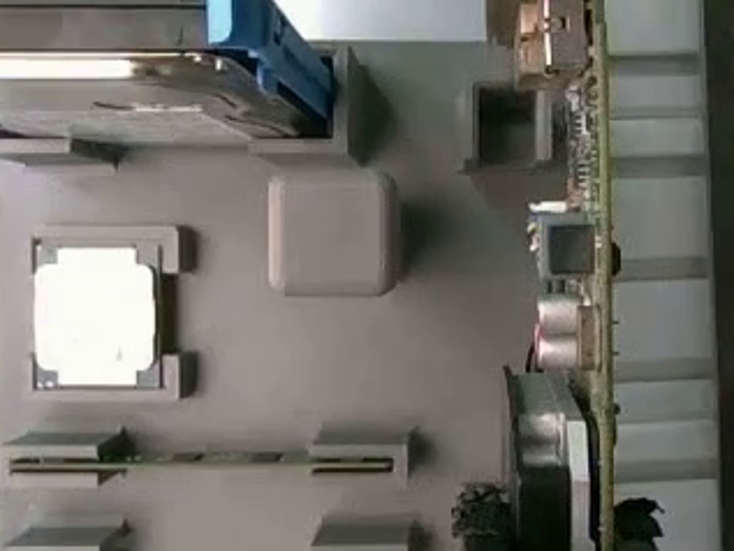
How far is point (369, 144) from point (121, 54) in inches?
6.04

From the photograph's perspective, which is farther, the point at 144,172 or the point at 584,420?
the point at 144,172

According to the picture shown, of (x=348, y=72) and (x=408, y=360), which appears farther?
(x=408, y=360)

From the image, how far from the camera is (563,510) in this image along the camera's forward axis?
0.427 feet

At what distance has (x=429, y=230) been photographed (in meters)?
0.349

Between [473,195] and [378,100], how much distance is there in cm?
5.1

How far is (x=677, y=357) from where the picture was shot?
342mm

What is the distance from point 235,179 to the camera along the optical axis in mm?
355

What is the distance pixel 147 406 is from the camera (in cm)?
36.2

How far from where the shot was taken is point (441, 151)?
0.347 meters

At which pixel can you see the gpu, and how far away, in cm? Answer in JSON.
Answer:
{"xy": [554, 461], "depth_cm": 13.3}

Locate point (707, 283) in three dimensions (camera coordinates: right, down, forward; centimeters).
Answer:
(13.2, 0.3, 33.9)

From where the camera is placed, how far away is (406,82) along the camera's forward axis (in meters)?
0.348

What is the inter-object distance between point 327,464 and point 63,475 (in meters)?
0.093

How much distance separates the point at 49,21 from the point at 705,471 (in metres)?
0.273

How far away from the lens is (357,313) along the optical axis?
1.158 ft

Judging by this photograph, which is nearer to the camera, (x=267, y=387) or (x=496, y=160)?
(x=496, y=160)

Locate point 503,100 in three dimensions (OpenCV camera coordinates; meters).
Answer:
(0.048, -0.061, 0.314)
